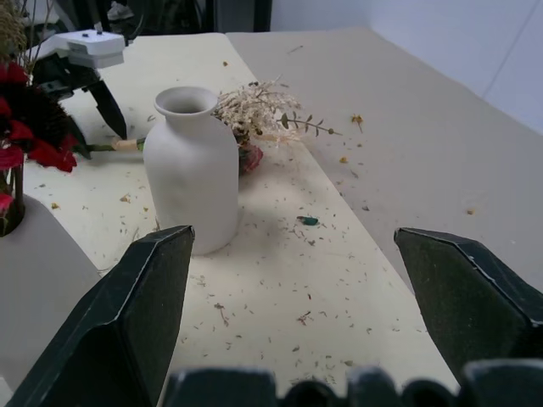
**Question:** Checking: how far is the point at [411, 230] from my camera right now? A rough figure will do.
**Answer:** 0.09 m.

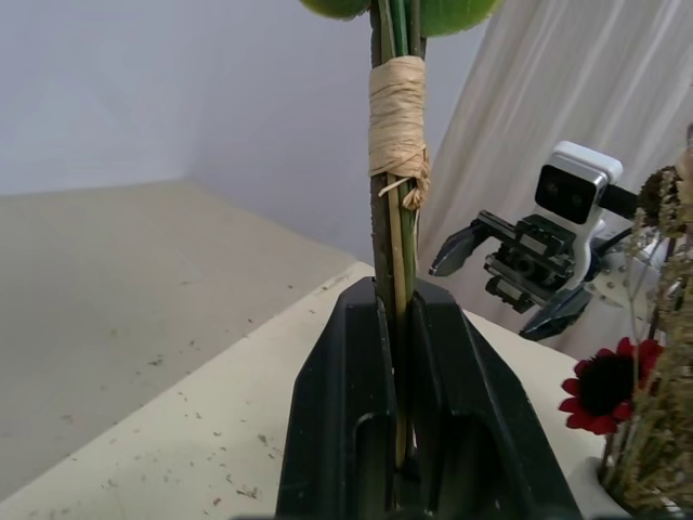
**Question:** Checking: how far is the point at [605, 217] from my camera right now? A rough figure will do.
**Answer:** 0.32 m.

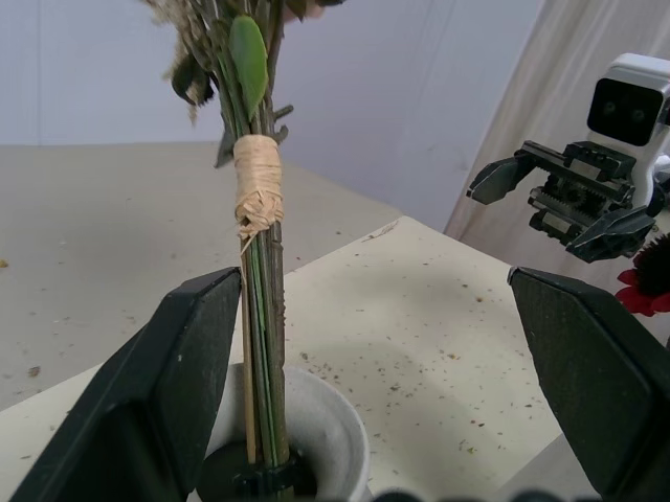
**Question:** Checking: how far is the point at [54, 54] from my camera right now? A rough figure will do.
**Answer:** 0.51 m.

